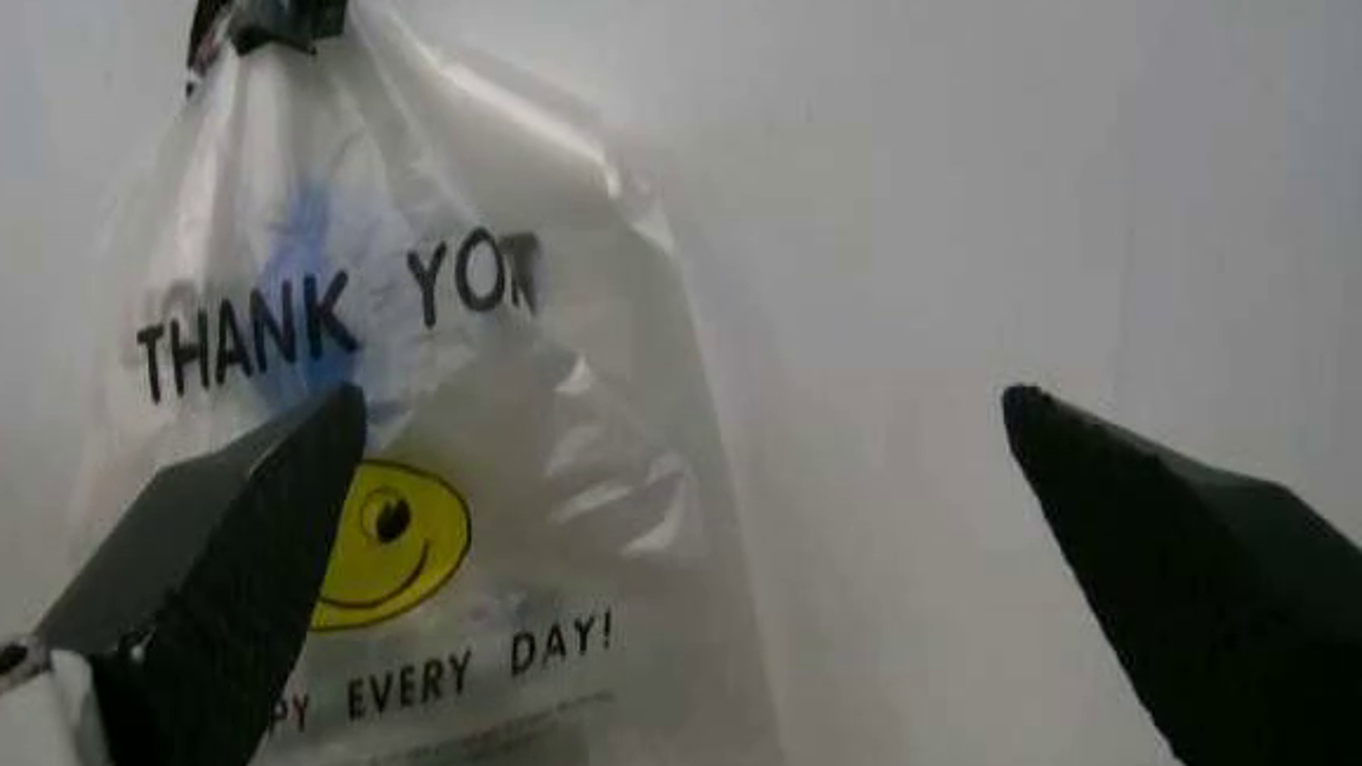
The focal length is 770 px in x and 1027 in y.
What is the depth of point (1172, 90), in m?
0.349
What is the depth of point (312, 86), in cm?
37.9
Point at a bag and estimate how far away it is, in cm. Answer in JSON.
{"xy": [521, 710], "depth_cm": 41.9}
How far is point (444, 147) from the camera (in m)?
0.376
